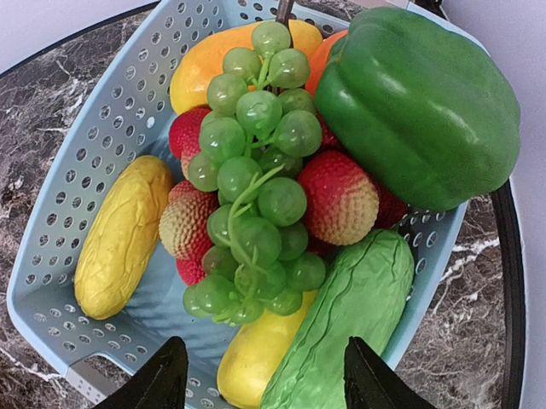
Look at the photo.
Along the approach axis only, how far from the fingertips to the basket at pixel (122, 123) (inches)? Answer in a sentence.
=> The remaining forward travel before the fingers are even with the basket at pixel (122, 123) is 4.7 inches.
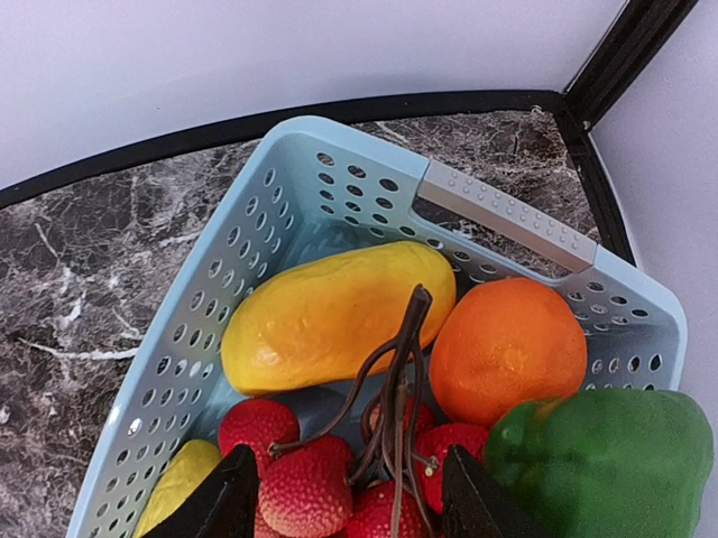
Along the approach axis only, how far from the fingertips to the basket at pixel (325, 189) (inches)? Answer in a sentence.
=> The remaining forward travel before the fingers are even with the basket at pixel (325, 189) is 4.8 inches.
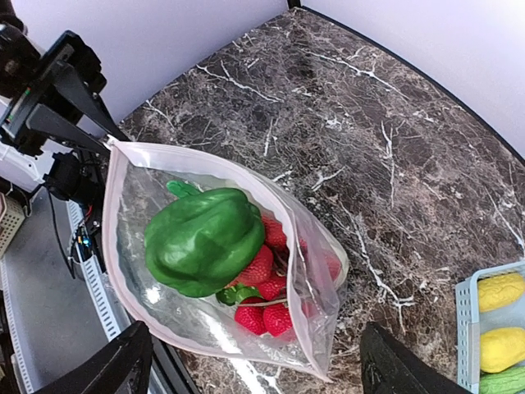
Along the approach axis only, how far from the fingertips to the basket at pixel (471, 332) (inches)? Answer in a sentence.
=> The remaining forward travel before the fingers are even with the basket at pixel (471, 332) is 3.5 inches.
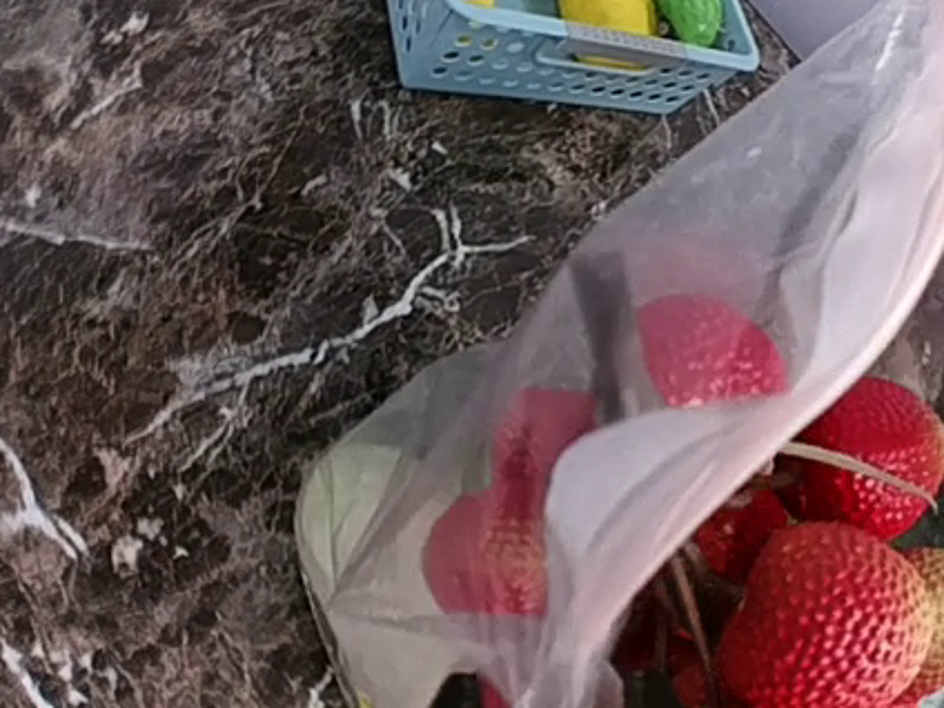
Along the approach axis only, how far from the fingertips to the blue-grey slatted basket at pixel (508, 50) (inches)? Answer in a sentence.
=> The remaining forward travel before the fingers are even with the blue-grey slatted basket at pixel (508, 50) is 13.3 inches.
